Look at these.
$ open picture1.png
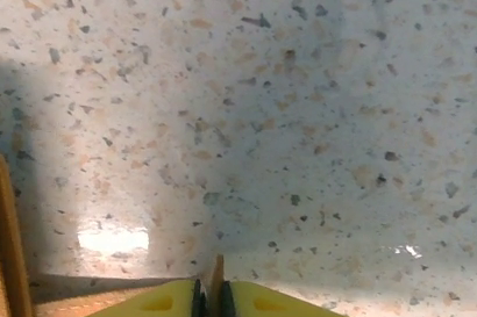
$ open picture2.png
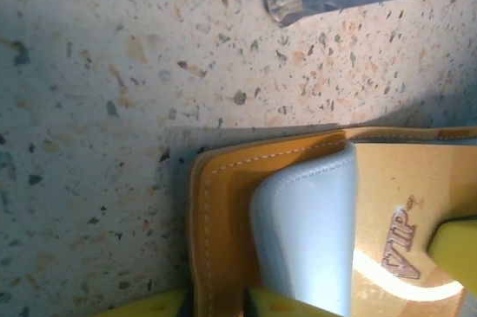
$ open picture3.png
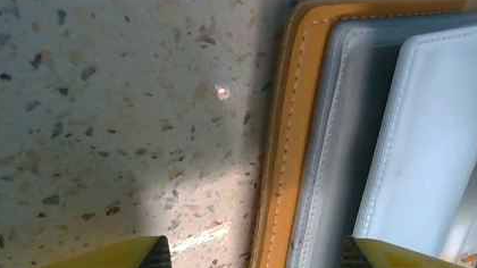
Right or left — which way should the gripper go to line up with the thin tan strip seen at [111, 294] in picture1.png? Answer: left
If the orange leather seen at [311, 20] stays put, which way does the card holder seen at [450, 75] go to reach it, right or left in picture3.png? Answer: left
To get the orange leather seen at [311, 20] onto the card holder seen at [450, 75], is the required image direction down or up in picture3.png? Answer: down
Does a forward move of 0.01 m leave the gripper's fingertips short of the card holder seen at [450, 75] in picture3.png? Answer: yep
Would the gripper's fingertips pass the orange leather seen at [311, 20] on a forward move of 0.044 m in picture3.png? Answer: yep
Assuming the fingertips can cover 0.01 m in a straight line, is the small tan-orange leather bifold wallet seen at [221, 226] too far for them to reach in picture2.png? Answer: yep
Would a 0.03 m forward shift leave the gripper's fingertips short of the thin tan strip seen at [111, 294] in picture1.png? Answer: nope
